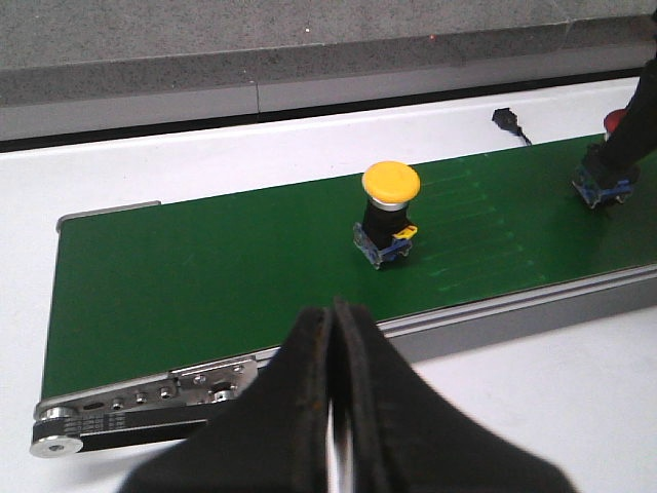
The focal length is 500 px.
How far is the surface at (437, 334) from me, looking through this camera? No need to be exact. Say it as you would aloud. three hundred seventy millimetres
Is the surface at (342, 84) less than 270 millimetres from the camera? no
How far is the surface at (107, 102) from where the picture was taken? No need to be exact. Say it as you would aloud. five hundred thirty-eight millimetres
Estimate depth: the surface at (292, 274). No need to be exact. Say it as you would aloud. three hundred sixty-eight millimetres
How far does the surface at (107, 102) sit from the surface at (377, 402)? No need to be exact. Say it as you would aloud. five hundred forty-six millimetres
How far into the scene is the surface at (167, 276), counting from the camera? No need to be exact. Say it as you would aloud. three hundred sixty-three millimetres
How much distance lies between the surface at (292, 274) and the surface at (583, 370), point to point? No need to be exact. Say it as you would aloud. two hundred forty-one millimetres
